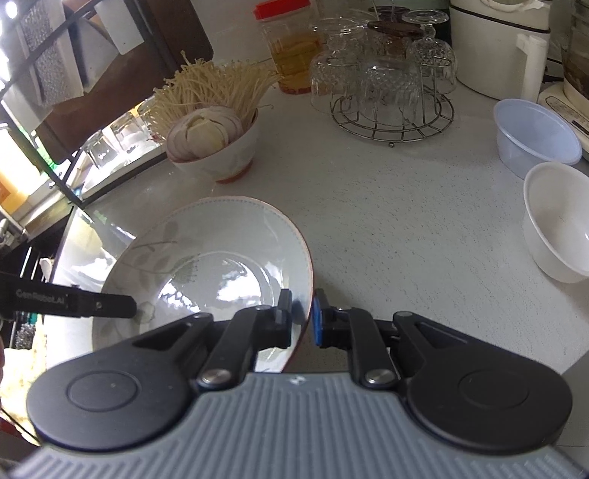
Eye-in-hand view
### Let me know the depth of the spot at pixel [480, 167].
The spot at pixel [480, 167] has a depth from the camera of 24.6 cm.

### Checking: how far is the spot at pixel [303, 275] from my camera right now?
The depth of the spot at pixel [303, 275] is 14.9 cm.

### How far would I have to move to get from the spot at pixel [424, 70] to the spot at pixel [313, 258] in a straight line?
The spot at pixel [313, 258] lies at a distance from the spot at pixel [424, 70] of about 24.5 cm.

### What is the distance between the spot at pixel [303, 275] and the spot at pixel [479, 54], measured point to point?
Measured in 3D, the distance from the spot at pixel [303, 275] to the spot at pixel [479, 54] is 39.6 cm.

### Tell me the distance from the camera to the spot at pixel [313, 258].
The depth of the spot at pixel [313, 258] is 24.3 cm.

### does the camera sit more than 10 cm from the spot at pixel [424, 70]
yep

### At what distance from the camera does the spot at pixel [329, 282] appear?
The depth of the spot at pixel [329, 282] is 22.6 cm.

